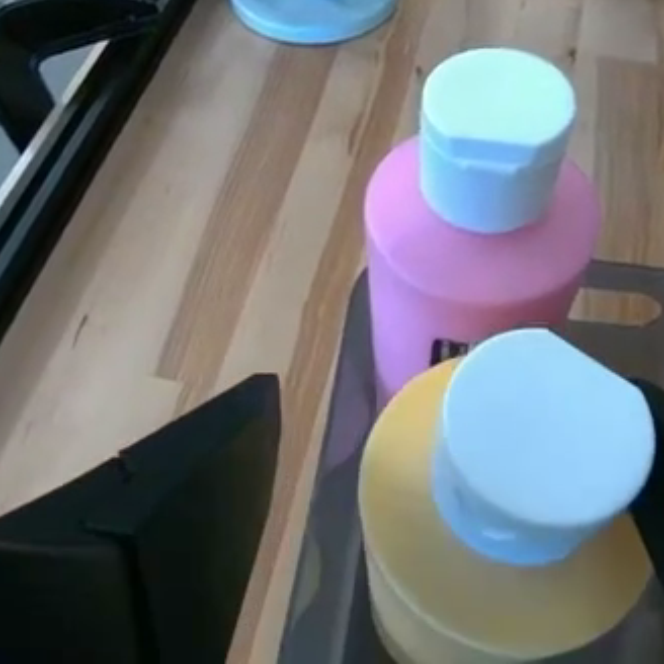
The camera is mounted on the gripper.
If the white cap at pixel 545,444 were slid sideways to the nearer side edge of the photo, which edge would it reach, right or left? right
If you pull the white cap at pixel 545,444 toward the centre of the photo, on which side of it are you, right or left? left
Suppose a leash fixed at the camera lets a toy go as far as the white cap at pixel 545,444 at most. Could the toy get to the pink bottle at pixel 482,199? no
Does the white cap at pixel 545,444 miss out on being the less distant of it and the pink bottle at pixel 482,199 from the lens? no
